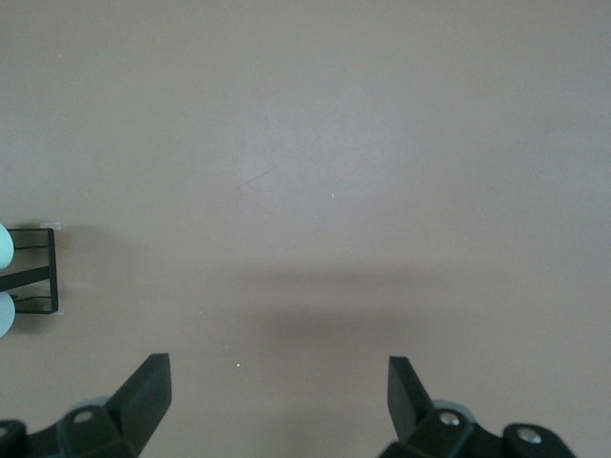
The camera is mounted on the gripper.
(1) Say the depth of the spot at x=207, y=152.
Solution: 21.5 inches, roughly.
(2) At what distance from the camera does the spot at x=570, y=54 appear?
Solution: The spot at x=570, y=54 sits about 20.5 inches away.
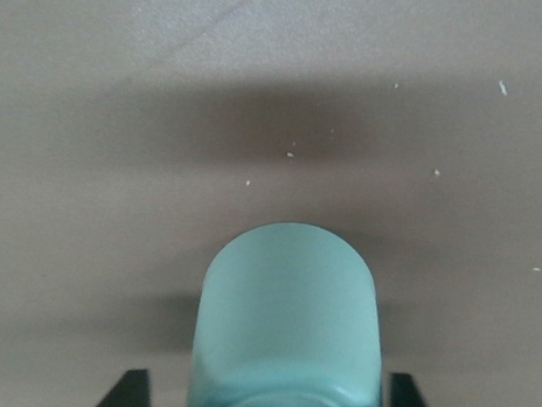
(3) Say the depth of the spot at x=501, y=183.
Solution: 7.0 inches, roughly.
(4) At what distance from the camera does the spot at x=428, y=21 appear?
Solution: The spot at x=428, y=21 sits about 6.3 inches away.
